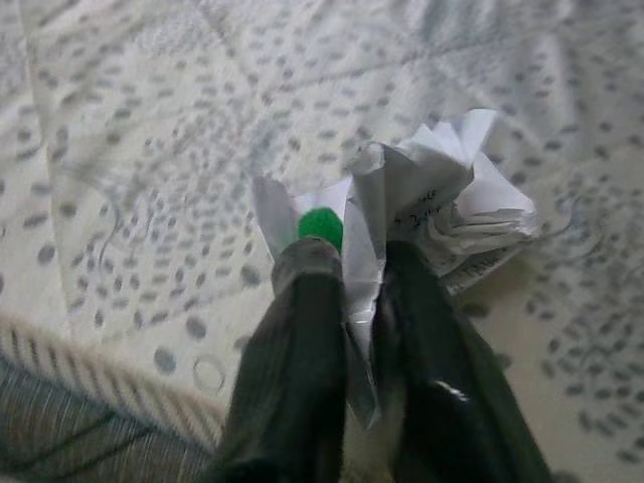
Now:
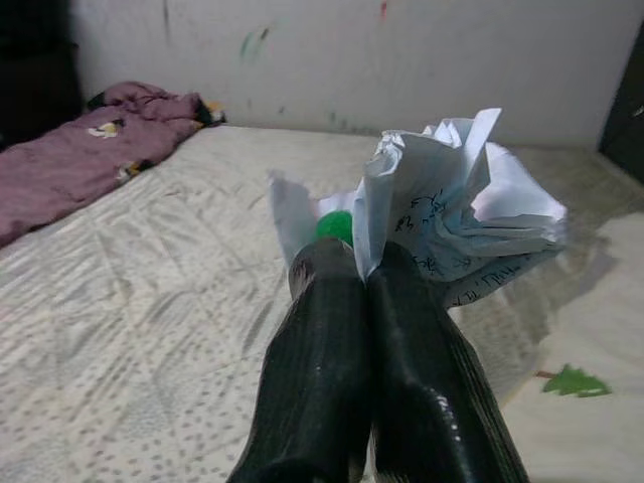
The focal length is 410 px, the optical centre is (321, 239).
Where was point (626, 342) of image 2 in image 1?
out of view
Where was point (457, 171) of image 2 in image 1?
moved
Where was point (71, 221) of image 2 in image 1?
out of view
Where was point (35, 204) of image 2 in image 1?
out of view
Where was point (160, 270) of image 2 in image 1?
out of view
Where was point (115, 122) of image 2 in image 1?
out of view
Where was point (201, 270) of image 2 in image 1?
out of view
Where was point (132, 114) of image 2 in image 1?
out of view
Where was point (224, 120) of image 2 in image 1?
out of view
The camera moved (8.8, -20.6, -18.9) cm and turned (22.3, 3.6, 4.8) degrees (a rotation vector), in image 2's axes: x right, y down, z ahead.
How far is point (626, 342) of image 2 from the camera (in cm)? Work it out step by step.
In image 1: out of view, so can't triangulate
Depth ≈ 36.8 cm
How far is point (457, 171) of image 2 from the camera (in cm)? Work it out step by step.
In image 1: it moved, so can't triangulate
Depth ≈ 10.0 cm
